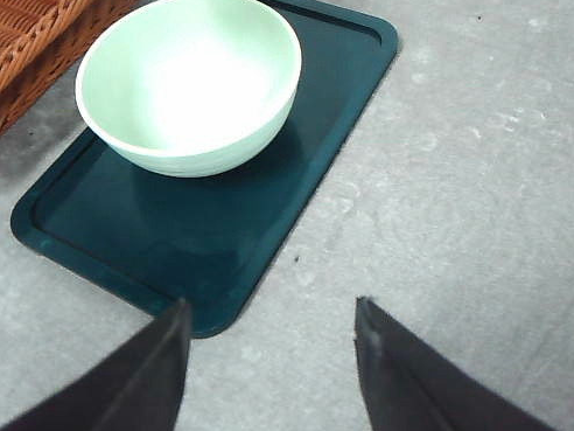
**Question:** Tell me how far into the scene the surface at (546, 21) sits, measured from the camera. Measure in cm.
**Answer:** 39.0

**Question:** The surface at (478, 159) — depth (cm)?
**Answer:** 33.5

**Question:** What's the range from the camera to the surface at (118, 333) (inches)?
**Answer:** 11.6

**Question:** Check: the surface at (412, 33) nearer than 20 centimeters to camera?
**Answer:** No

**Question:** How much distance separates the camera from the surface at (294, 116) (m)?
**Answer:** 0.359

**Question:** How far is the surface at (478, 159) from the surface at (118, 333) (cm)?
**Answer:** 24.0

